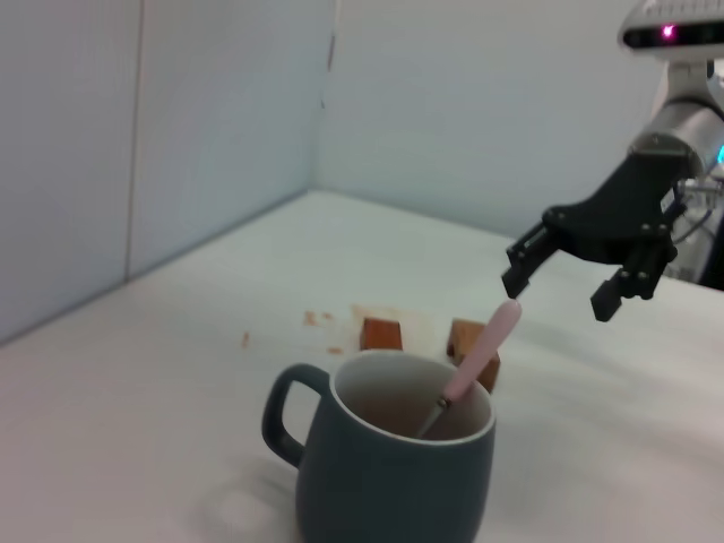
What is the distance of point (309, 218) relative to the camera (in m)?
0.84

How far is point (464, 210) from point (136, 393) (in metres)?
0.58

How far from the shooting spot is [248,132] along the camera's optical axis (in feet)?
2.42

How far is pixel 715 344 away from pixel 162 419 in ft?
1.73

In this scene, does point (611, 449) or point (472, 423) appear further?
point (611, 449)

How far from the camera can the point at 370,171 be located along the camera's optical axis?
0.94 meters

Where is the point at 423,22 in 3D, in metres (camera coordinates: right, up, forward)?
(0.086, 0.313, 0.859)

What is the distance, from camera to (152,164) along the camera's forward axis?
58.8cm

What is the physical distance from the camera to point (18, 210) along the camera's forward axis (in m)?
0.46

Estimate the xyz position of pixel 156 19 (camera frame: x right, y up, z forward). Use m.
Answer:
(-0.154, 0.199, 0.543)

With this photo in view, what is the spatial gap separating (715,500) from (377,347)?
0.24 metres

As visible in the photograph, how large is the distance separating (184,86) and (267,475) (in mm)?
362

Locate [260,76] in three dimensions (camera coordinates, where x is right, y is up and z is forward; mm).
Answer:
(-99, 210, 733)

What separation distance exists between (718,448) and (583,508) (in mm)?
153

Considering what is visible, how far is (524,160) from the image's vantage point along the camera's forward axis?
88.2 cm

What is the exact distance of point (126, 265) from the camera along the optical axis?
1.938ft

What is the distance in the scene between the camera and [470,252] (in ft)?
2.68

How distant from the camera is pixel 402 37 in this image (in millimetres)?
873

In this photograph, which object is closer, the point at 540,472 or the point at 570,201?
the point at 540,472

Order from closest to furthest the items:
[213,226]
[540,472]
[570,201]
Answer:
[540,472] → [213,226] → [570,201]

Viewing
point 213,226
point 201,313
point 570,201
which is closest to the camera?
point 201,313

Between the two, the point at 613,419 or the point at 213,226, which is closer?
the point at 613,419

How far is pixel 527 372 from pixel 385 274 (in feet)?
0.67
